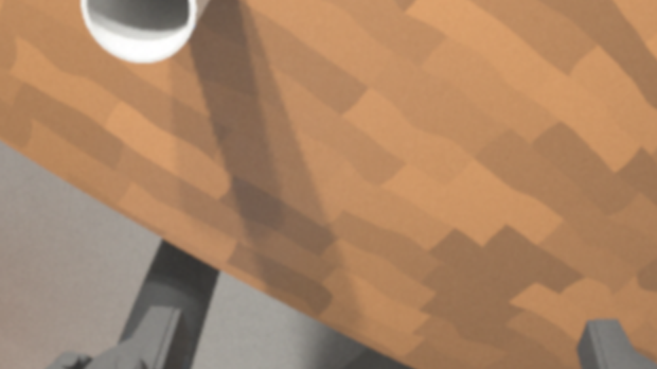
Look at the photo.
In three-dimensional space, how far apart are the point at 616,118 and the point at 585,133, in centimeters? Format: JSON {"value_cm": 2.8}
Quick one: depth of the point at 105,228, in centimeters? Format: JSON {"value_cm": 151.6}
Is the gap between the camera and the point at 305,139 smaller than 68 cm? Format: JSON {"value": true}
